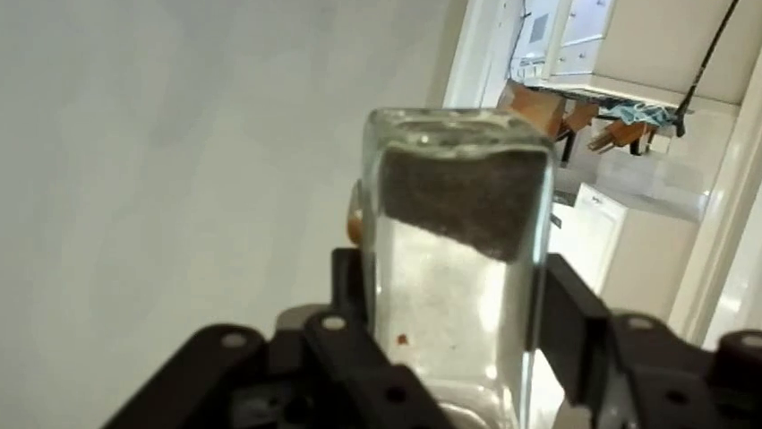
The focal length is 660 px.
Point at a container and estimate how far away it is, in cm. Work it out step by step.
Location: (444, 324)
Edge pixels: (361, 257), (543, 277)
Size in pixels = √((543 - 361)² + (277 - 257)²) = 183 px
Physical size ≈ 4.2 cm
Distance = focal length × physical size / size in pixels = 660 × 4.2 / 183 = 15.1 cm
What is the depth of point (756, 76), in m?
2.422
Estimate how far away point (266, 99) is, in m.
1.779
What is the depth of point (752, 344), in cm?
11.6
